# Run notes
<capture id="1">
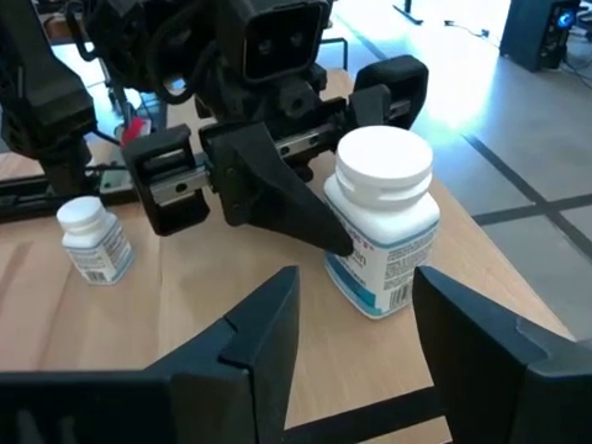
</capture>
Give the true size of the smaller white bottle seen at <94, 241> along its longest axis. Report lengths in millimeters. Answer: 91 millimetres
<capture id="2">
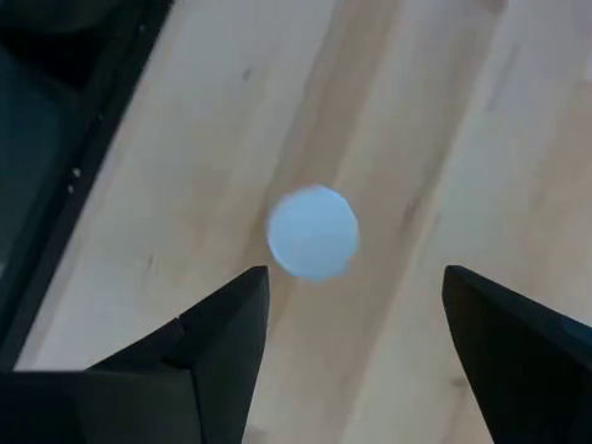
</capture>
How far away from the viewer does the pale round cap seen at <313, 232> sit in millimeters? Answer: 117 millimetres
